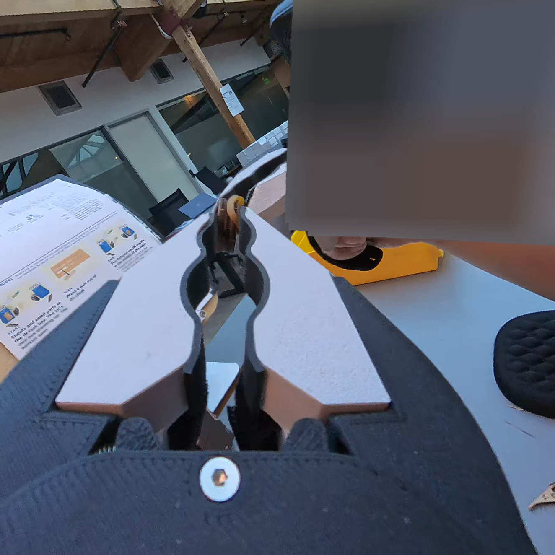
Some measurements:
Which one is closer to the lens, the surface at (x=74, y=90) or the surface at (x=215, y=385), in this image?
surface at (x=215, y=385)
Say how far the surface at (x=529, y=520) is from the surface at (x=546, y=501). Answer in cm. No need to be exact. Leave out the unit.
2
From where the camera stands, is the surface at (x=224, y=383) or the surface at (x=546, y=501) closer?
surface at (x=546, y=501)
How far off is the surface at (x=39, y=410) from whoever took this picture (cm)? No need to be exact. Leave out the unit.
6
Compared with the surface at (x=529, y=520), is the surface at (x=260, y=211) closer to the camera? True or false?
true
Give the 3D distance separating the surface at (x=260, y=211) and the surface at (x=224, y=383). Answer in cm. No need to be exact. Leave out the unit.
54
